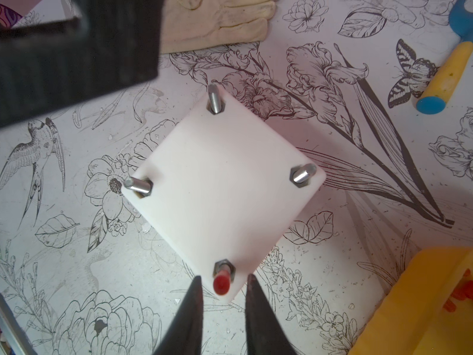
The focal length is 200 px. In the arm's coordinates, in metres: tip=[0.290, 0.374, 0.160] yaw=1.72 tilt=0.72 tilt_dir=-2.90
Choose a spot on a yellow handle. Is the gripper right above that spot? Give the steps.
Yellow handle: pixel (444, 83)
Going straight down, the gripper lands at: (226, 281)
Gap right in the picture ≈ 0.245 m
Gap up in the picture ≈ 0.179 m
Picture right, in the arm's axes = (cos(yaw), sin(yaw)) = (cos(1.72), sin(1.72)) = (-0.149, 0.989)
Picture up, in the arm's axes = (-sin(yaw), cos(yaw)) = (-0.989, -0.149)
Move = gap right × picture right + gap up × picture up = 0.245 × (-0.149, 0.989) + 0.179 × (-0.989, -0.149) = (-0.214, 0.216) m
New position = tip + move = (0.290, 0.374) + (-0.214, 0.216) = (0.076, 0.590) m
Length of the move = √((-0.214)² + 0.216²) = 0.304 m
Lined up (within 0.02 m)? 0.304 ≥ 0.02, so no
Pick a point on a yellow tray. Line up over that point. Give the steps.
Yellow tray: pixel (410, 326)
Going straight down, the gripper lands at: (226, 281)
Gap right in the picture ≈ 0.144 m
Gap up in the picture ≈ -0.044 m
Picture right, in the arm's axes = (cos(yaw), sin(yaw)) = (cos(1.72), sin(1.72)) = (-0.149, 0.989)
Picture up, in the arm's axes = (-sin(yaw), cos(yaw)) = (-0.989, -0.149)
Move = gap right × picture right + gap up × picture up = 0.144 × (-0.149, 0.989) + (-0.044) × (-0.989, -0.149) = (0.022, 0.149) m
New position = tip + move = (0.290, 0.374) + (0.022, 0.149) = (0.312, 0.523) m
Length of the move = √(0.022² + 0.149²) = 0.151 m
Lined up already (within 0.02 m)? 0.151 ≥ 0.02, so no
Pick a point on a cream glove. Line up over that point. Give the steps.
Cream glove: pixel (221, 21)
Going straight down, the gripper lands at: (226, 281)
Gap right in the picture ≈ -0.014 m
Gap up in the picture ≈ 0.295 m
Picture right, in the arm's axes = (cos(yaw), sin(yaw)) = (cos(1.72), sin(1.72)) = (-0.149, 0.989)
Picture up, in the arm's axes = (-sin(yaw), cos(yaw)) = (-0.989, -0.149)
Move = gap right × picture right + gap up × picture up = -0.014 × (-0.149, 0.989) + 0.295 × (-0.989, -0.149) = (-0.290, -0.058) m
New position = tip + move = (0.290, 0.374) + (-0.290, -0.058) = (0.000, 0.316) m
Length of the move = √((-0.290)² + (-0.058)²) = 0.296 m
Lined up already (within 0.02 m)? 0.296 ≥ 0.02, so no
